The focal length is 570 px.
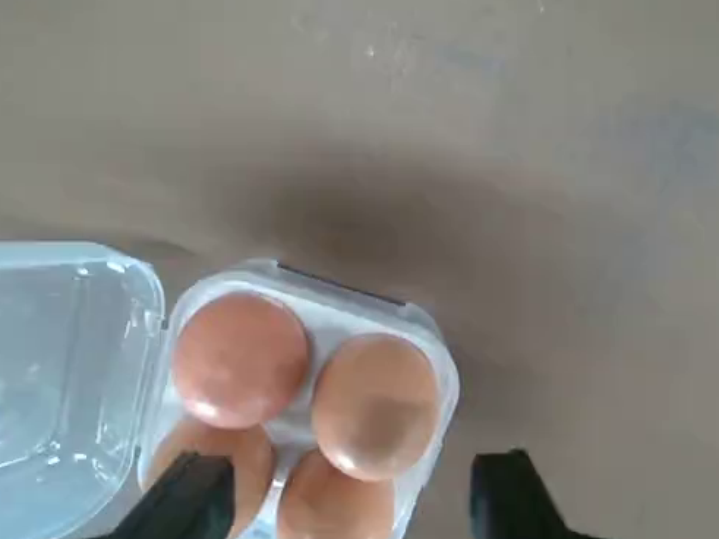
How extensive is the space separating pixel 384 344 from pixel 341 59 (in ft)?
0.34

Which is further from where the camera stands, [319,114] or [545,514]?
[319,114]

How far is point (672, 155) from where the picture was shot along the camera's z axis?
20.3 centimetres

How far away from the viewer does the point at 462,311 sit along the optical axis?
0.22 m

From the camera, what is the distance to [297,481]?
198mm

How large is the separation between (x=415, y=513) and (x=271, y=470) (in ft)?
0.26

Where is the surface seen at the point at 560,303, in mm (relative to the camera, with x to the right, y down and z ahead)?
(79, 14, 219)

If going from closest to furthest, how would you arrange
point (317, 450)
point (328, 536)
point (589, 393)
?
1. point (328, 536)
2. point (317, 450)
3. point (589, 393)

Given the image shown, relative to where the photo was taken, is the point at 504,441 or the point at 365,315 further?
the point at 504,441

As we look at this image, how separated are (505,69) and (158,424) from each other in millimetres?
177

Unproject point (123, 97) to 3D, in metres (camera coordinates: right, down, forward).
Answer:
(-0.085, -0.062, 0.212)

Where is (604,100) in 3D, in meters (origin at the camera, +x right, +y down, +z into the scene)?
(0.088, -0.061, 0.201)

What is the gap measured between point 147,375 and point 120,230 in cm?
5.9

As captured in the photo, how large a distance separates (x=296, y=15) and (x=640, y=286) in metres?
0.16

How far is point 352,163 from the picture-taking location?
0.21 meters

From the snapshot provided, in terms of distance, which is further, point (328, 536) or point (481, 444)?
point (481, 444)

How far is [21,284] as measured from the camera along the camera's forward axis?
0.580ft

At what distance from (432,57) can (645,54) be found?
7.5cm

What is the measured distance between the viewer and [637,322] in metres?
0.22

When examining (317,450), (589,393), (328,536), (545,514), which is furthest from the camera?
(589,393)

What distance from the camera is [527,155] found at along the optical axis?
0.679 ft

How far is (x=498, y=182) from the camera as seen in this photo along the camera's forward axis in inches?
8.26

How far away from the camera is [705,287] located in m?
0.21
